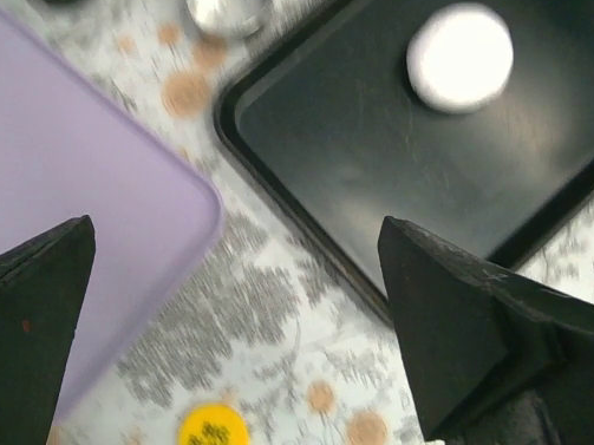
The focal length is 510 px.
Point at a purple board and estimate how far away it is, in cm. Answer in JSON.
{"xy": [47, 156], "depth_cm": 40.5}
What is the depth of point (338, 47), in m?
0.407
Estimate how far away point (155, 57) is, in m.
0.417
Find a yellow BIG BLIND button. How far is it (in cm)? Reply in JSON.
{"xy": [208, 418], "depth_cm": 36.0}
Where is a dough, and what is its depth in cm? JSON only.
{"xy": [461, 44], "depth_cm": 37.4}
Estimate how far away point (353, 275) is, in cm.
35.6
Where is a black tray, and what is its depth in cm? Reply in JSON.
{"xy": [357, 158], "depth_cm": 38.9}
